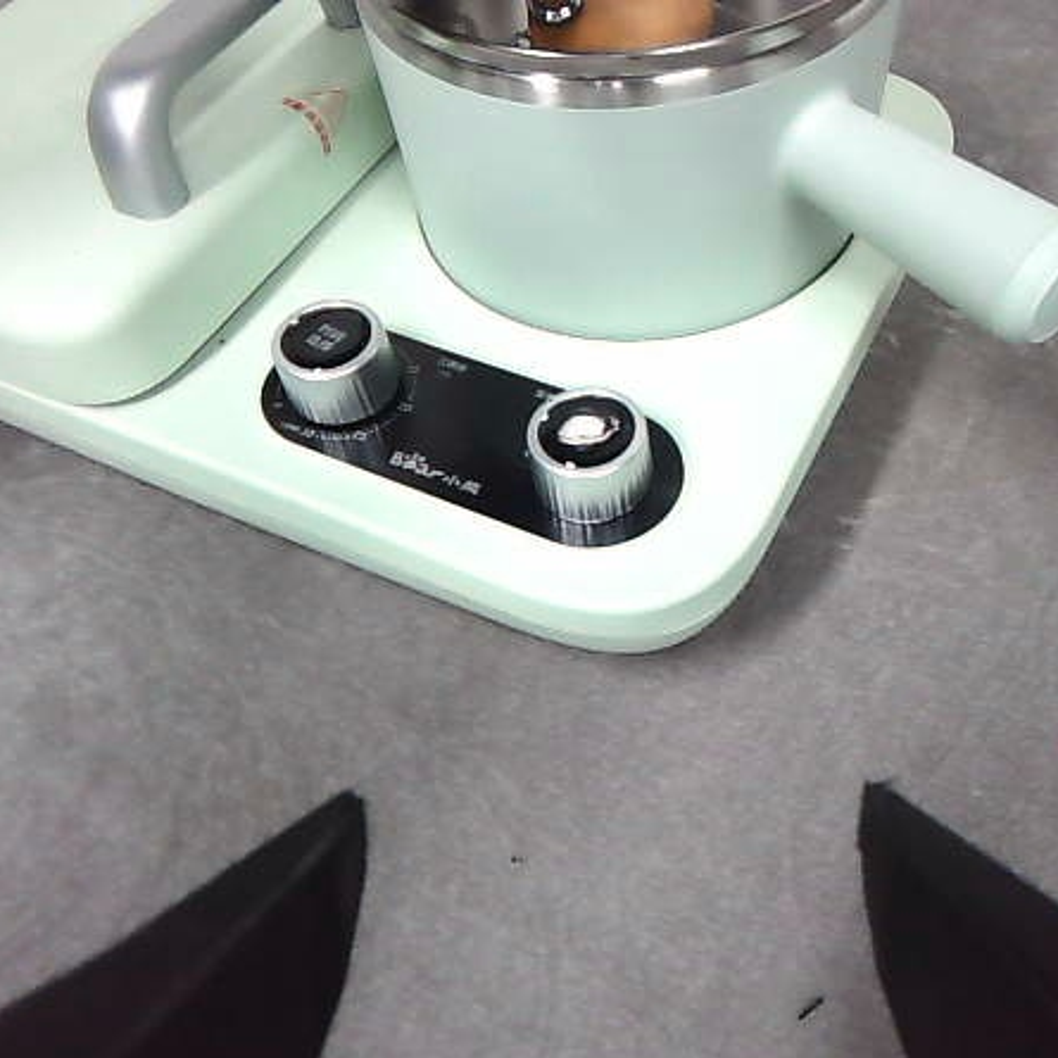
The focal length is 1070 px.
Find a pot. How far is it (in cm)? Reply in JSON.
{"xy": [652, 191], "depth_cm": 28.7}
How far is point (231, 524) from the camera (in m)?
0.375
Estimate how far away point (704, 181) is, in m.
0.287
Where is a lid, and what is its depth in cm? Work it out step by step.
Position in the image: (505, 48)
Opposite edges: (398, 53), (821, 53)
Size in pixels = 821 - 398 = 423 px
True size ≈ 11.0 cm
Distance = focal length · true size / size in pixels = 1070 · 11.0 / 423 = 27.8 cm
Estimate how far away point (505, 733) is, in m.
0.323
